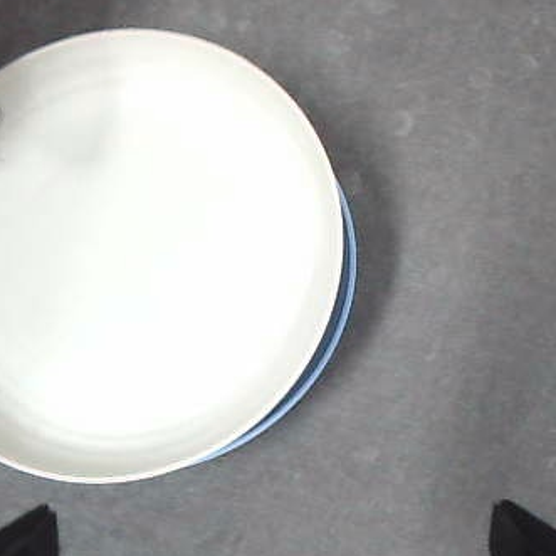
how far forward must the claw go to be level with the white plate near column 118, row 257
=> That'd be 10.1 in.
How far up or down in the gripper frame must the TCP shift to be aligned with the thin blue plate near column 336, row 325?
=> The gripper should go 1.7 in down.
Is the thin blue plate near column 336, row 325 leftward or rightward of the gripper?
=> For the thin blue plate near column 336, row 325, it's right.
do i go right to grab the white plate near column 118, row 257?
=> no
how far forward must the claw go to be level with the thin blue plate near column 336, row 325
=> Approx. 8.7 in.
